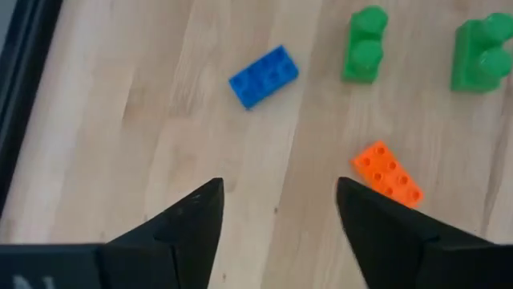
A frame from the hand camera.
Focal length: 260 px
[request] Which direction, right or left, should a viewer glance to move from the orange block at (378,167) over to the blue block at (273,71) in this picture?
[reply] Left.
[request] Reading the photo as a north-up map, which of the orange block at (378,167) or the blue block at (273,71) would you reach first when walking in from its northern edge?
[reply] The blue block.
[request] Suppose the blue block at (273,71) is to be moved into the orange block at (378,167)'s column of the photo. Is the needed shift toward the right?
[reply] Yes.
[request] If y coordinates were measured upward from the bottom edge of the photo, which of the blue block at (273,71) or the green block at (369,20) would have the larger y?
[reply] The green block.
